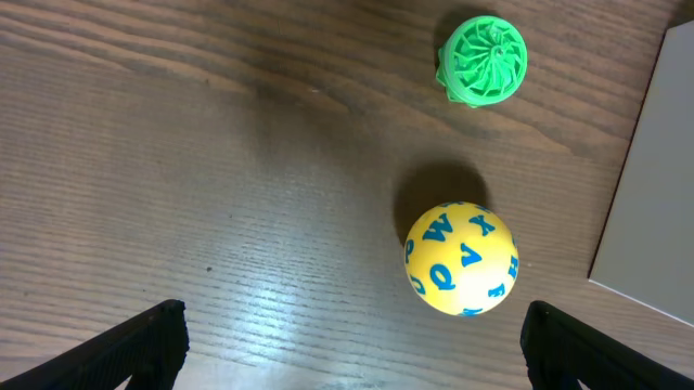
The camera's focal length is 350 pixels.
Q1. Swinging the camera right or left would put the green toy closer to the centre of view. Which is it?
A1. right

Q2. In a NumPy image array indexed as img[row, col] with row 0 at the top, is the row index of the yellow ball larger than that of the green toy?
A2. yes

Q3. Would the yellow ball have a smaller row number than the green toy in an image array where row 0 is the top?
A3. no

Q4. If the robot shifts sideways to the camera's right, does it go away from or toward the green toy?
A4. toward

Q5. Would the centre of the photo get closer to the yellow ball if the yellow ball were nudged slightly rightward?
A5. no

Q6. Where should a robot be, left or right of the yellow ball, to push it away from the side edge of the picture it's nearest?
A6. right

